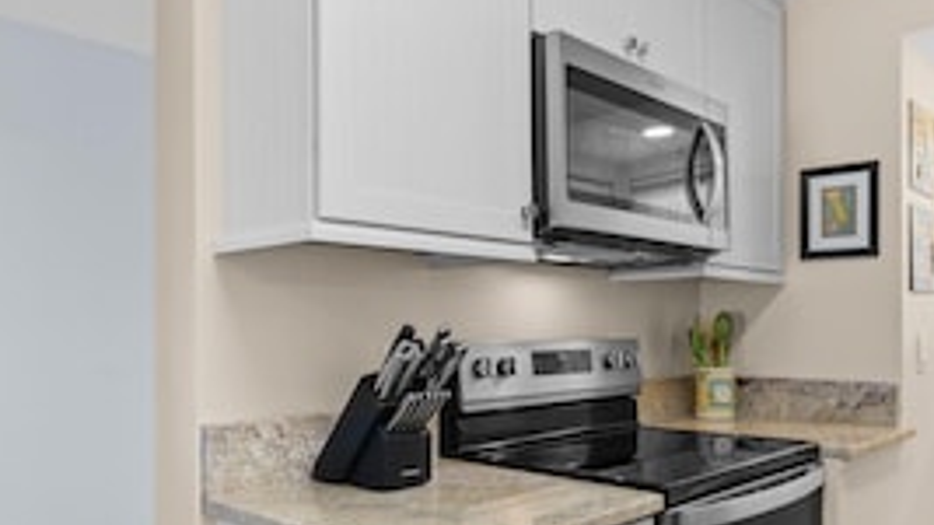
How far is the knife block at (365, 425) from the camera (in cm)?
173.2
